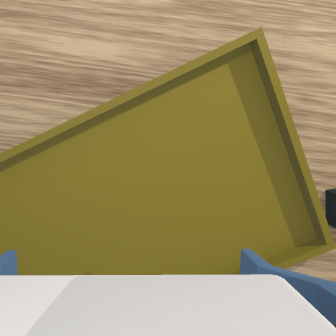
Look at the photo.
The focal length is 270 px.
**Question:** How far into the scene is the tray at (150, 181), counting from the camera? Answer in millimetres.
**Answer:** 230 mm.

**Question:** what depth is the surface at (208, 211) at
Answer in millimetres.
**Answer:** 244 mm.

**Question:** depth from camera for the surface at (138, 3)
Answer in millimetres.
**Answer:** 203 mm.

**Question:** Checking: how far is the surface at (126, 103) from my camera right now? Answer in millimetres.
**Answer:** 213 mm.

